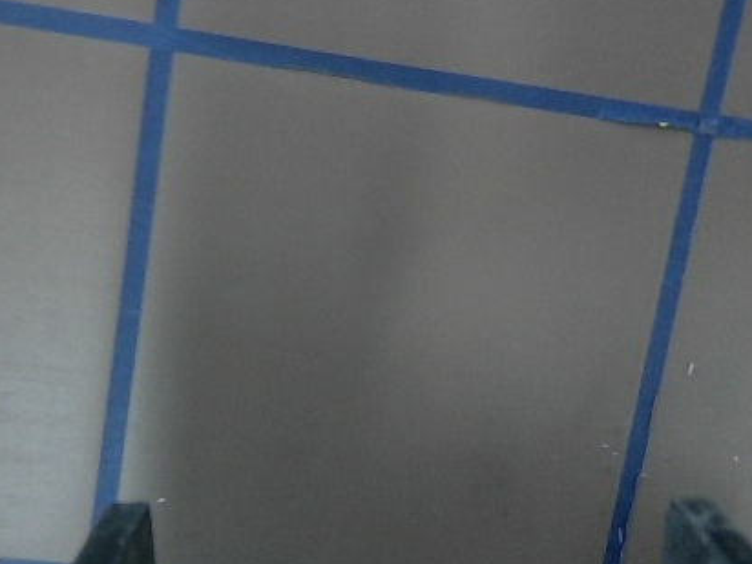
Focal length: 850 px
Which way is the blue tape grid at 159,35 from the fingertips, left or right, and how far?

Left 9.4 cm.

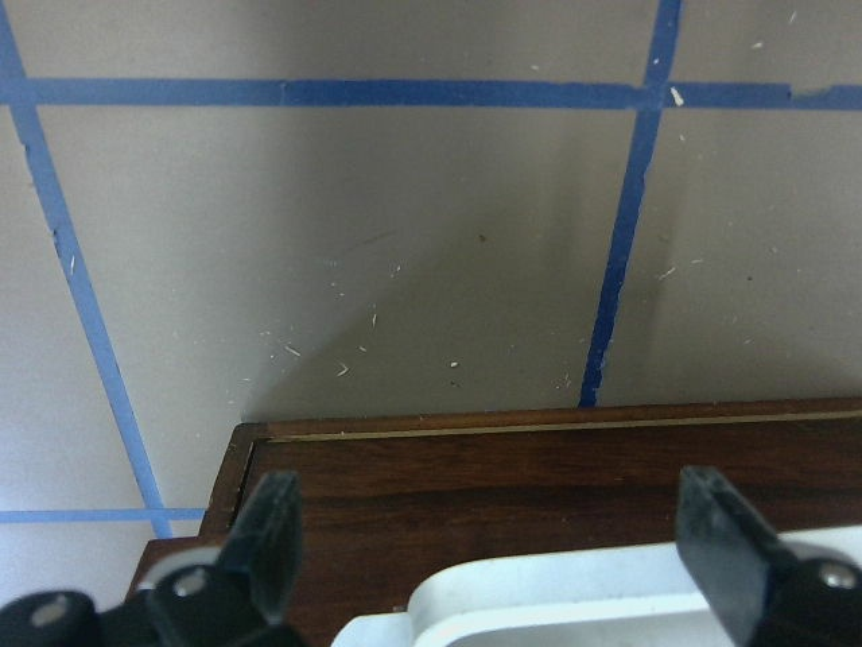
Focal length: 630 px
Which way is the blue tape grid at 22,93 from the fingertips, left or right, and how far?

Left 16.9 cm.

